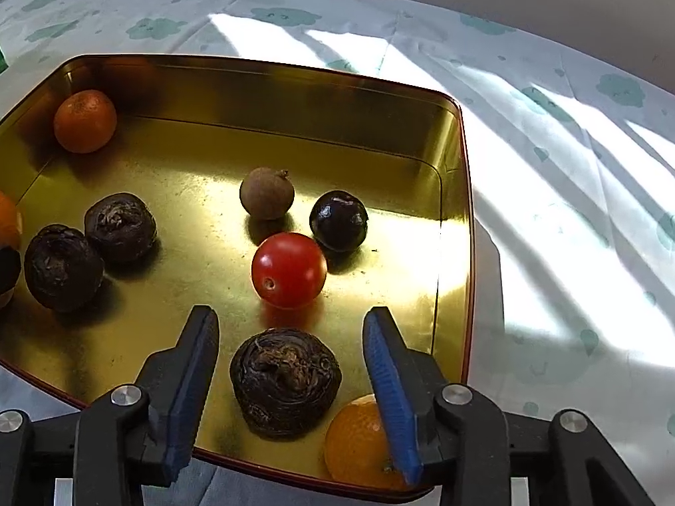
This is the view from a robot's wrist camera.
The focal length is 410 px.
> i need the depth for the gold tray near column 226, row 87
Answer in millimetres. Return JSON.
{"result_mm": 224}
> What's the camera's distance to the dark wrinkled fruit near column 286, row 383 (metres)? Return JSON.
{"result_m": 0.125}
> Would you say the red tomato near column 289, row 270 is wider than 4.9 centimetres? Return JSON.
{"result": false}
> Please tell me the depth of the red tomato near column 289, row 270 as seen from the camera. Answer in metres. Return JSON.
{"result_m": 0.153}
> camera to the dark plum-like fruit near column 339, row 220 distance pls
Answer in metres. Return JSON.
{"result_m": 0.176}
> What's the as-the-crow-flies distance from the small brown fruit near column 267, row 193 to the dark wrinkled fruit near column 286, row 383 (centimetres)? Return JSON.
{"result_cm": 9.0}
